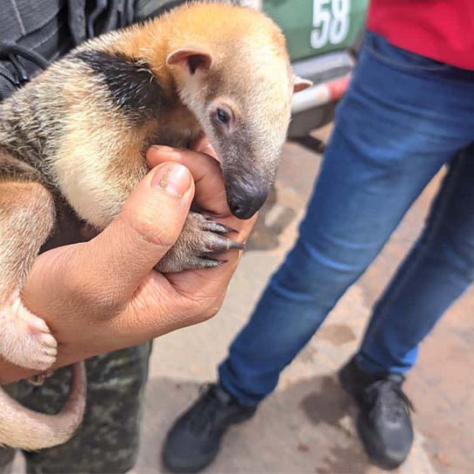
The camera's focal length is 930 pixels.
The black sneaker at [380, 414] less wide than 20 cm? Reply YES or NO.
YES.
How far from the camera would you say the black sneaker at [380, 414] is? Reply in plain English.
Close to 159 cm.
